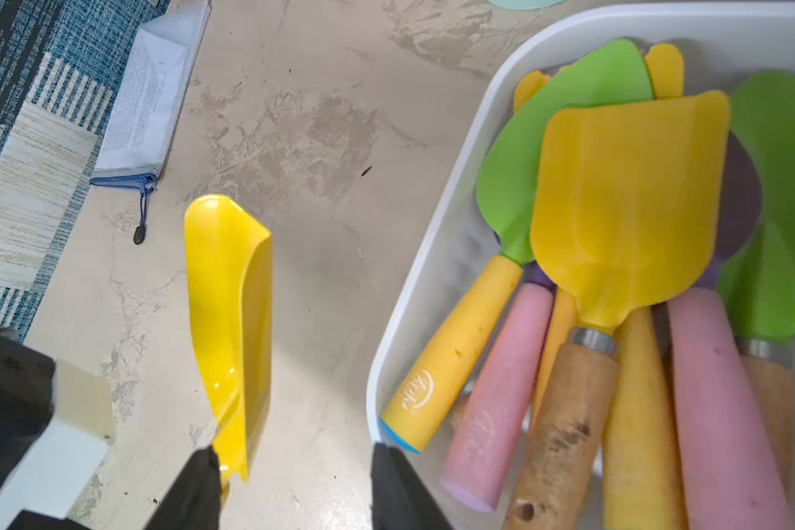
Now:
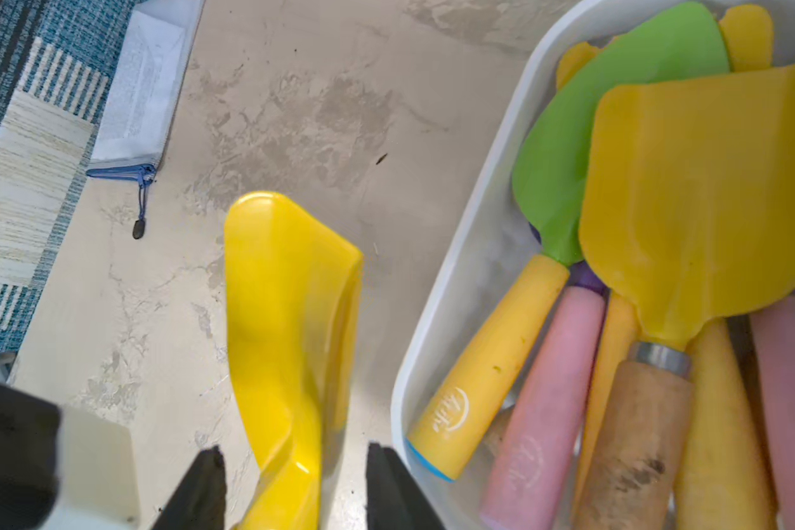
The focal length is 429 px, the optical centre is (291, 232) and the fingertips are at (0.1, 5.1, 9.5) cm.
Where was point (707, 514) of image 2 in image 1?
[625, 469]
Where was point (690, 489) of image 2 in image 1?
[613, 450]
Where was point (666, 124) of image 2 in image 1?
[601, 143]
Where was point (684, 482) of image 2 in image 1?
[609, 445]
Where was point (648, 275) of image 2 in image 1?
[586, 272]
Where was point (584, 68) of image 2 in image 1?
[536, 93]
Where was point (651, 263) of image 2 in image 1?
[589, 262]
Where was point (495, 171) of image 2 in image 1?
[459, 182]
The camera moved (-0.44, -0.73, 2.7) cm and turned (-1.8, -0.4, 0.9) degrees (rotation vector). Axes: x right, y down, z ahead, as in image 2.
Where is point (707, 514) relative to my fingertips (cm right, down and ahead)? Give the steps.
In image 1: (625, 469)
Lens distortion: small
With the camera's turn undone = (625, 469) rotated by (1.8, 0.4, -0.9) degrees = (628, 448)
Parallax in x = 628 − 707 = -79 px
Pixels from centre = 628 − 291 = 337 px
Depth = (focal length × move right − pixels from centre × move ahead) / parallax = (429 × (-0.44) − 337 × 2.7) / (-79) = (-188.76 − 909.9) / (-79) = -1098.66 / (-79) = 13.9 cm
Right of the camera ≈ 13.6 cm
Down from the camera ≈ 8.6 cm
From the fingertips = (right, down, depth) − fingertips = (13.6, 8.6, 13.9) − (0.1, 5.1, 9.5) = (13.5, 3.5, 4.4) cm
If I closed now, would that point be between the fingertips? no
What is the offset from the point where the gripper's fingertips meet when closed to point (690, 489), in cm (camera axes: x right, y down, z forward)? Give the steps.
In image 1: (613, 450)
Lens distortion: small
With the camera's turn undone = (613, 450) rotated by (1.8, 0.4, -0.9) degrees = (616, 429)
Parallax in x = 616 − 690 = -74 px
Pixels from centre = 616 − 291 = 325 px
Depth = (focal length × move right − pixels from centre × move ahead) / parallax = (429 × (-0.44) − 325 × 2.7) / (-74) = (-188.76 − 877.5) / (-74) = -1066.26 / (-74) = 14.4 cm
Right of the camera ≈ 13.5 cm
Down from the camera ≈ 8.0 cm
From the fingertips = (right, down, depth) − fingertips = (13.5, 8.0, 14.4) − (0.1, 5.1, 9.5) = (13.4, 2.9, 4.9) cm
If I closed now, would that point be between the fingertips? no
